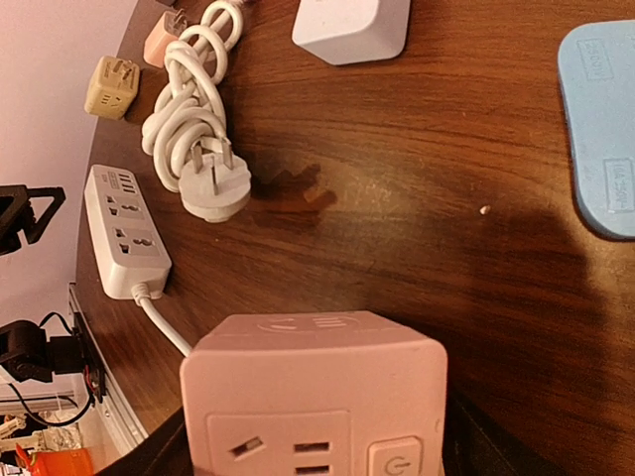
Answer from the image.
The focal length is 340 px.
[request] Could you estimate how far the spot at (312,192) is from the camera?
[reply] approximately 152 millimetres
[request] From where this photo was taken, how far away is the cube at (317,397)?
[reply] approximately 66 millimetres
[request] closer to camera: the spot at (356,338) or the spot at (334,287)?
[reply] the spot at (356,338)
[request] Tell me how far it is between the cube at (317,397) and the spot at (369,166).
[reply] approximately 94 millimetres
[request] Tell me the distance between the camera and the spot at (573,358).
[reply] approximately 79 millimetres
[request] So how far away from us is the spot at (369,166) in this picture?
[reply] approximately 133 millimetres
